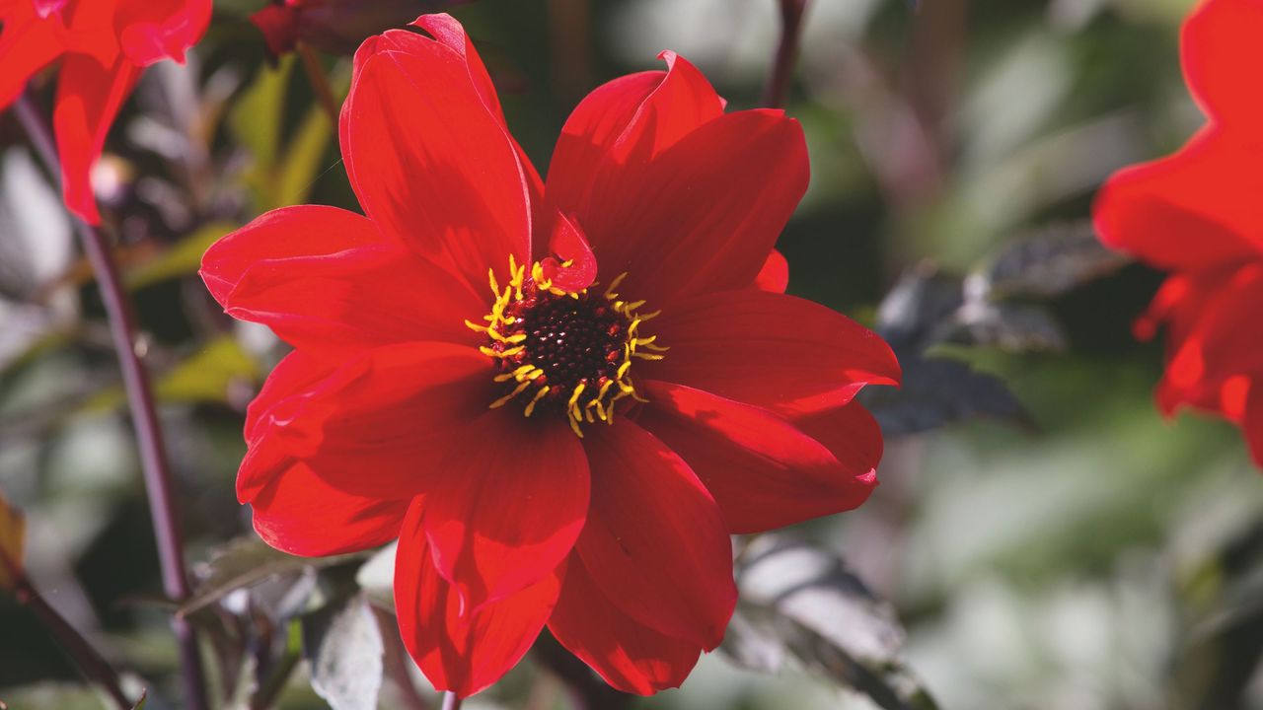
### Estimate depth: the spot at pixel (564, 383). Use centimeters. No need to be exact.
It's roughly 26 cm from the lens.

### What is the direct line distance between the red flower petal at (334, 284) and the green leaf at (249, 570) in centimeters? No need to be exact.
roughly 5 cm

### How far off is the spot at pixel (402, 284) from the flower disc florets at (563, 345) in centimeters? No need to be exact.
Estimated: 3 cm.

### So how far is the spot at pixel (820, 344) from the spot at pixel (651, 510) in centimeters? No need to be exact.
About 3 cm apart.

